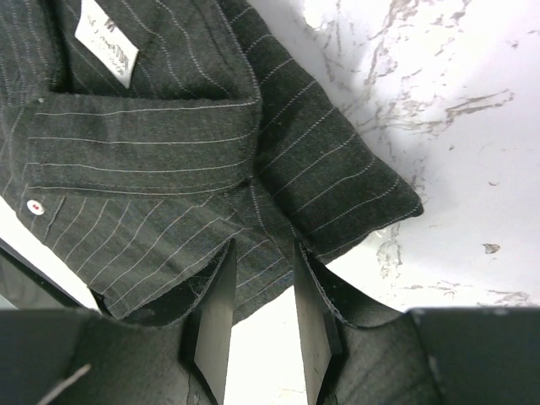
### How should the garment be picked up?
Pinch a raised fold of the fabric gently and lift slowly so it doesn't snag.

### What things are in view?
A dark pinstriped garment with a white label and a button, a scuffed white surface, and black gripper fingers.

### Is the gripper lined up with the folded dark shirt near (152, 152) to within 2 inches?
nope

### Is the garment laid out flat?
No, it is folded over itself and a bit rumpled.

